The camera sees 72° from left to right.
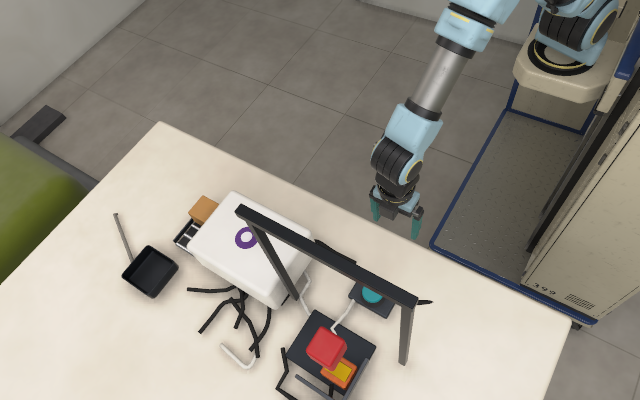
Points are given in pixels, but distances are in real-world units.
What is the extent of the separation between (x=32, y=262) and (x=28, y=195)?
0.689 metres

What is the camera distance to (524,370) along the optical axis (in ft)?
2.870

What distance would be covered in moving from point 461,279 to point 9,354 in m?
1.071

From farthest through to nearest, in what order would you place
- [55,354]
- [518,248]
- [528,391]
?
[518,248] → [55,354] → [528,391]

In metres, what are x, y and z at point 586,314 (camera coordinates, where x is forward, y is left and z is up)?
(1.436, -0.867, -0.373)

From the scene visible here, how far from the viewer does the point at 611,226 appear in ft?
3.409

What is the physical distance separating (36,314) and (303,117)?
1.523 m

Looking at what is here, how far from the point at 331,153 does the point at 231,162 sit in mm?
952

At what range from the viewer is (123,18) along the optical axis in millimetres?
2955

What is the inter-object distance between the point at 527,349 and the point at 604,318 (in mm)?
932

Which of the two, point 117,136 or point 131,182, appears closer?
point 131,182

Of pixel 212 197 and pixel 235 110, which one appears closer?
pixel 212 197

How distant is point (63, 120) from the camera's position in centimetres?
252.9

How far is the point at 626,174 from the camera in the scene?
89.6 centimetres

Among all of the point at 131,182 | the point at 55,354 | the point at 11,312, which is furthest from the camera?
the point at 131,182

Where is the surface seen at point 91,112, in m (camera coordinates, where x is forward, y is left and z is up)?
(2.536, 1.314, 0.503)

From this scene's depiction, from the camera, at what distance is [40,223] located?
1722 mm

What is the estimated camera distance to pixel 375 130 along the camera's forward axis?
85.75 inches

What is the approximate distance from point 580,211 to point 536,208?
2.120 feet

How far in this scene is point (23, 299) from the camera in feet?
3.666

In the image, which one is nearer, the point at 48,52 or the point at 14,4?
the point at 14,4

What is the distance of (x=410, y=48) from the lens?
243.8 cm

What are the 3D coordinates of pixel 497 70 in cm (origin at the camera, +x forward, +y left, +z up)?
(226.7, -91.2, 66.5)
